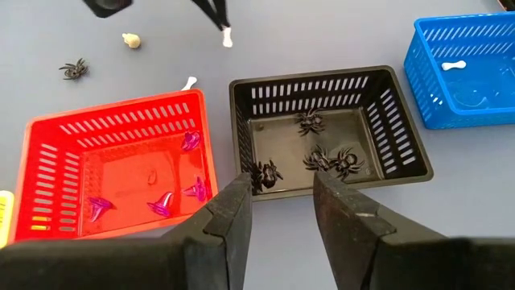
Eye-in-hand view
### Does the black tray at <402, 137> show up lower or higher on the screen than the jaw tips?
Higher

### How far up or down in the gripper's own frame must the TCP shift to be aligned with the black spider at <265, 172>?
6.0 centimeters down

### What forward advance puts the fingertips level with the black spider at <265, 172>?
13.8 centimeters

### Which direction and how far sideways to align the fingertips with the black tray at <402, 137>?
12.0 centimeters to the right

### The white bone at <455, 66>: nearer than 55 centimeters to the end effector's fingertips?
Yes

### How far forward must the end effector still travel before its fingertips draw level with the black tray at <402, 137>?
12.4 centimeters

